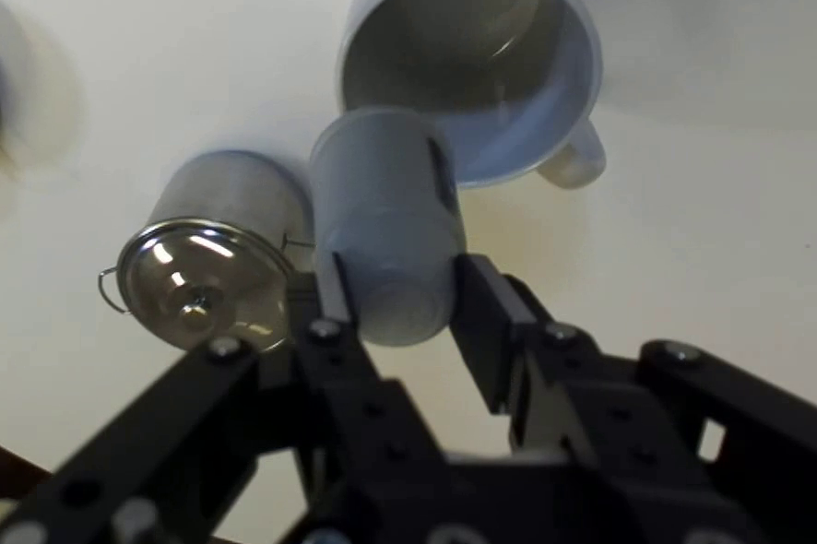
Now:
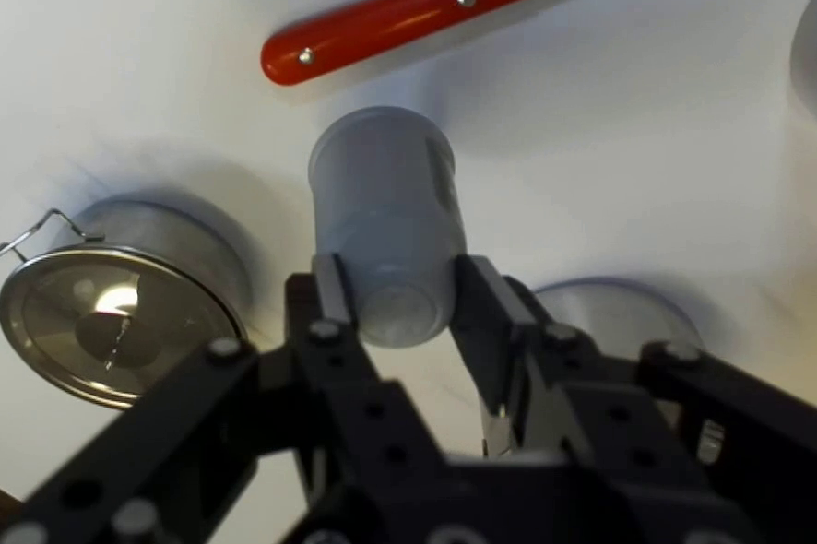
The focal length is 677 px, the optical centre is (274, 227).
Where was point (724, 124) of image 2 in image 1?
[321, 40]
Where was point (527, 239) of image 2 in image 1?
[199, 107]
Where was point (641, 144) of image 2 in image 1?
[269, 44]
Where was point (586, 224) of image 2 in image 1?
[238, 103]
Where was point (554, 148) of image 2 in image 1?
[213, 34]
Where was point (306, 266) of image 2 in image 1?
[41, 97]
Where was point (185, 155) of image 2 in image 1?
out of view
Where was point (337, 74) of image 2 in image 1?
out of view
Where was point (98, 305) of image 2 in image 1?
out of view
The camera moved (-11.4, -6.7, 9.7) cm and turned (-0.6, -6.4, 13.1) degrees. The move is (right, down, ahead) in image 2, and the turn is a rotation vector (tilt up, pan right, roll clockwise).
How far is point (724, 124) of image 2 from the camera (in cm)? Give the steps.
Same point in image 1: (321, 40)
Lens distortion: small
Without the rotation = (321, 40) rotated by (0.6, 6.4, -13.1) degrees = (352, 16)
Parallax in x = 352 - 724 = -372 px
Pixels from centre = 352 - 274 = 78 px
Depth = (focal length * move right - pixels from centre * move ahead) / parallax = (677 * (-11.4) - 78 * 9.7) / (-372) = (-7717.8 - 756.6) / (-372) = -8474.4 / (-372) = 22.8 cm
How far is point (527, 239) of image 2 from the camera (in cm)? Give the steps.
Same point in image 1: (199, 107)
Lens distortion: small
Without the rotation = (199, 107) rotated by (0.6, 6.4, -13.1) degrees = (248, 112)
Parallax in x = 248 - 527 = -279 px
Pixels from centre = 248 - 274 = -26 px
Depth = (focal length * move right - pixels from centre * move ahead) / parallax = (677 * (-11.4) - (-26) * 9.7) / (-279) = (-7717.8 - (-252.2)) / (-279) = -7465.6 / (-279) = 26.8 cm
